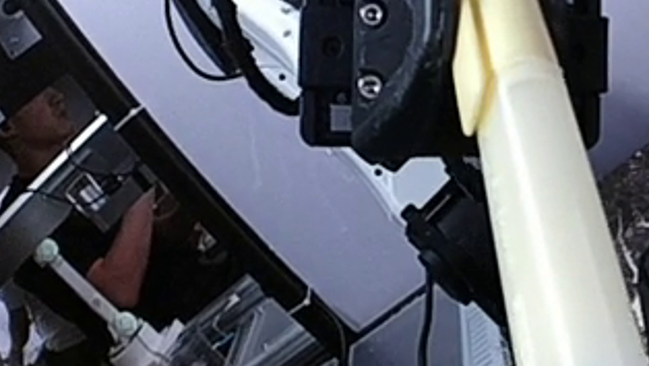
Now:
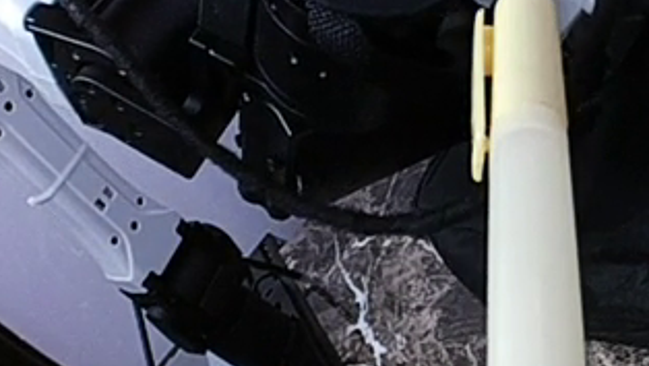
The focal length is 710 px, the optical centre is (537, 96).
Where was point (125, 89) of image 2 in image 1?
moved
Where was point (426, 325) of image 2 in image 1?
out of view
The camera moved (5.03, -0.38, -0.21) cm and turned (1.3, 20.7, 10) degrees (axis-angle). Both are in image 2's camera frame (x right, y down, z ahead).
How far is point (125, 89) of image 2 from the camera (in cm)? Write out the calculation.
Same point in image 1: it moved, so can't triangulate
Estimated depth ≈ 22.1 cm
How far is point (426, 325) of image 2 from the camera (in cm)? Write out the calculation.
Same point in image 1: out of view, so can't triangulate
Estimated depth ≈ 46.6 cm
